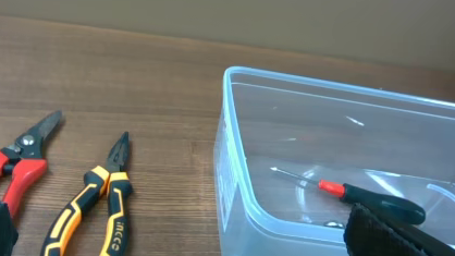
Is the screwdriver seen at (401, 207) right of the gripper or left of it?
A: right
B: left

A

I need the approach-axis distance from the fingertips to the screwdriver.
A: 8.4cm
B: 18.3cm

B

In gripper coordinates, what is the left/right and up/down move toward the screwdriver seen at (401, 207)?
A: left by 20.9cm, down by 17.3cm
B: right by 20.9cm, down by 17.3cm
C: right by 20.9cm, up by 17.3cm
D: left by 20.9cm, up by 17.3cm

B

